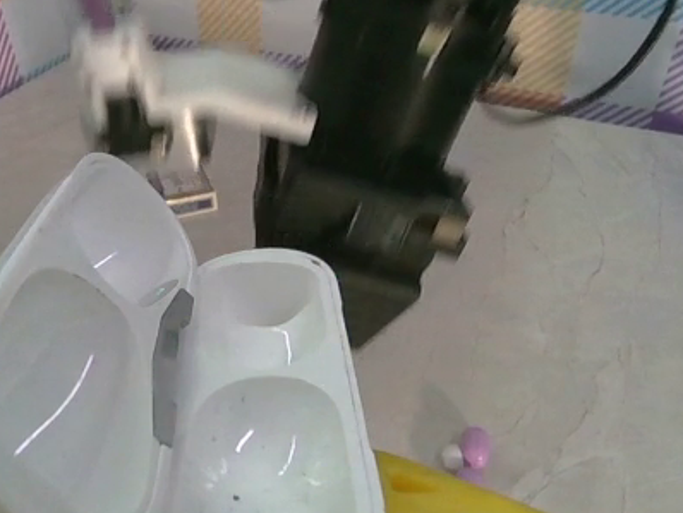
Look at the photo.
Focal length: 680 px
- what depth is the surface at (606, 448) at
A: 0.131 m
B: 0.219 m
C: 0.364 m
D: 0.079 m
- C
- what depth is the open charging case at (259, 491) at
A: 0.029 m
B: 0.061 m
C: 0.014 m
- B
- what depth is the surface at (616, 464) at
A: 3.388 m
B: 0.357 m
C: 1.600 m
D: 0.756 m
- B
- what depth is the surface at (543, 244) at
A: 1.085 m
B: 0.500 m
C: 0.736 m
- B
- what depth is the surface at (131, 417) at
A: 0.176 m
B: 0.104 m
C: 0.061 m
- C
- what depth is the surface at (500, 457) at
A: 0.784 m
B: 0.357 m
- B
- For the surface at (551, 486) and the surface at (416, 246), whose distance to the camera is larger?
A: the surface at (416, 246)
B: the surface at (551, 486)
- B
